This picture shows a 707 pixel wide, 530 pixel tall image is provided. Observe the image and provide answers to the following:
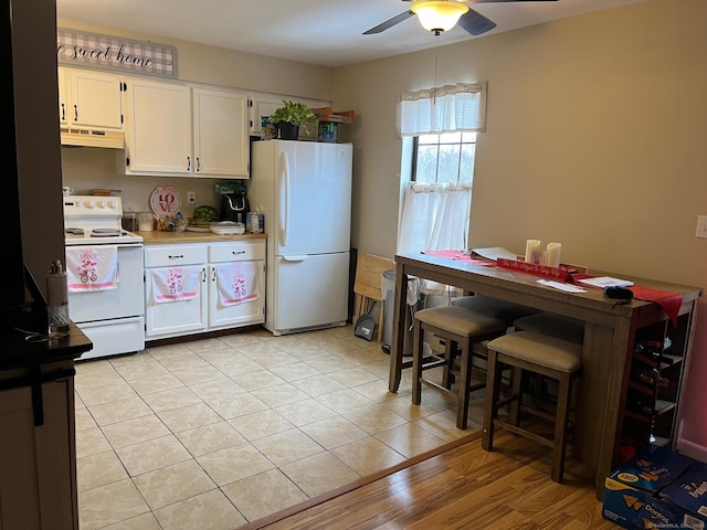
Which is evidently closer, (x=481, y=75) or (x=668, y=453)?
(x=668, y=453)

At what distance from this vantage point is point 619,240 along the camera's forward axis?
3.08 meters

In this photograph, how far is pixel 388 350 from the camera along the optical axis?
4328 millimetres

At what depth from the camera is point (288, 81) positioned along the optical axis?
16.1 ft

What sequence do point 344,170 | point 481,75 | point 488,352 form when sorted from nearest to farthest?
point 488,352, point 481,75, point 344,170

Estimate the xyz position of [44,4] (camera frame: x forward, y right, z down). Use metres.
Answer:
(1.79, -1.03, -0.87)

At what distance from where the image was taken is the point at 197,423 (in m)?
3.03

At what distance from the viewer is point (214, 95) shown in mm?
4473

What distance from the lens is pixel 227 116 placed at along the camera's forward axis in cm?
455

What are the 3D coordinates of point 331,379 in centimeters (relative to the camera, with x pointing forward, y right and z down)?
(374, -15, 79)

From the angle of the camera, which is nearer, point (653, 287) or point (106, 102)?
point (653, 287)

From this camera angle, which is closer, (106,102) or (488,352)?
(488,352)

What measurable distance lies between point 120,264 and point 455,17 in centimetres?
280

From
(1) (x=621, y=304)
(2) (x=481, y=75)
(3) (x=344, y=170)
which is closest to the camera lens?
(1) (x=621, y=304)

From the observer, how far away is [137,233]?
172 inches

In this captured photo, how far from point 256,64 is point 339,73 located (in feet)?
2.69

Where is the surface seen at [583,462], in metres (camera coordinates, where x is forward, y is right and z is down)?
(2.69, 1.15, 0.98)

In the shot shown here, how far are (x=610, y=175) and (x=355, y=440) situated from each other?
2073 millimetres

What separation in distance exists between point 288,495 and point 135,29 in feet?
11.5

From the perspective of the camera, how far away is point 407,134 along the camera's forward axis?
431 cm

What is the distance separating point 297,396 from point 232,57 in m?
2.90

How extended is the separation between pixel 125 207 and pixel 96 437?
2.21 metres

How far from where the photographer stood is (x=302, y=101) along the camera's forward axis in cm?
502
